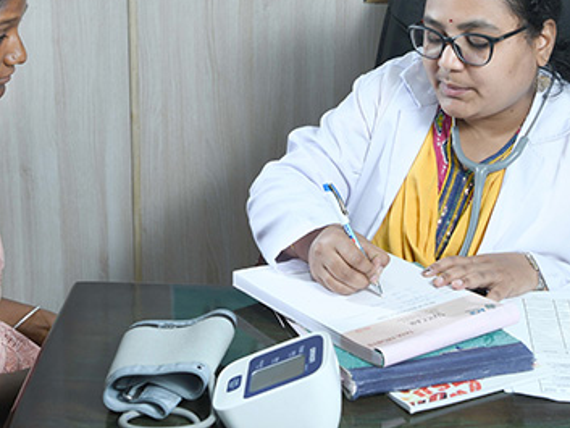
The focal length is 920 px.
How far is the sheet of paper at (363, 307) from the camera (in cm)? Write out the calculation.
Edges: (254, 300), (466, 292)
True size ≈ 28.6 cm
Apparent size = √((466 - 254)² + (300 - 292)²) = 212 px
Distance from the camera = focal length × true size / apparent size = 920 × 28.6 / 212 = 124.1 cm
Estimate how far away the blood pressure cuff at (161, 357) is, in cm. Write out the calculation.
Edges: (104, 405), (233, 313)
True size ≈ 18.0 cm
Apparent size = √((233 - 104)² + (405 - 313)²) = 158 px
Distance from the camera = focal length × true size / apparent size = 920 × 18.0 / 158 = 104.8 cm
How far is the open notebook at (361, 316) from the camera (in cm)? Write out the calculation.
Edges: (233, 275), (518, 318)
True size ≈ 37.3 cm
Apparent size = √((518 - 233)² + (318 - 275)²) = 288 px
Distance from the camera = focal length × true size / apparent size = 920 × 37.3 / 288 = 119.2 cm
